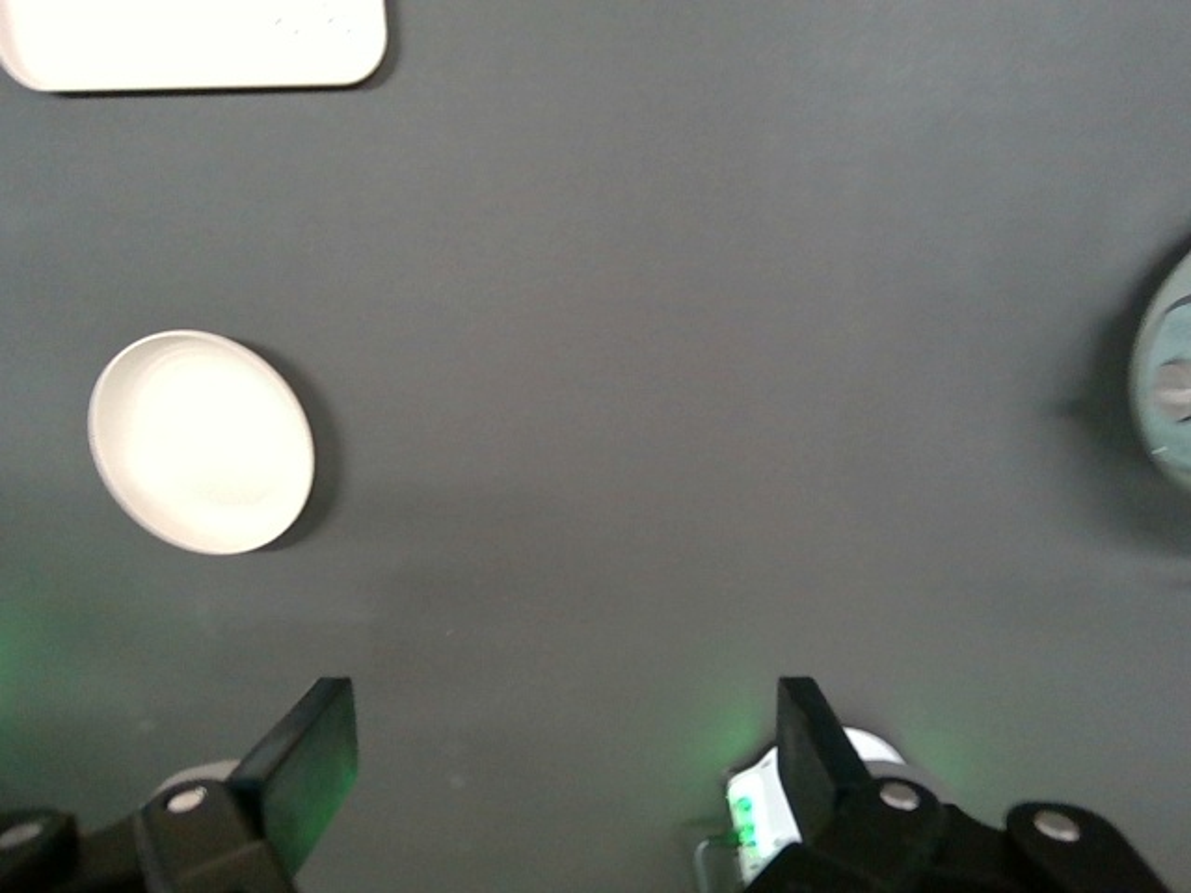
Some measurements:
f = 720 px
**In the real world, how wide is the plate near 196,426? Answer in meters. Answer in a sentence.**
The plate near 196,426 is roughly 0.199 m across.

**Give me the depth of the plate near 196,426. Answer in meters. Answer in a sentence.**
By my estimate, the plate near 196,426 is 0.631 m from the camera.

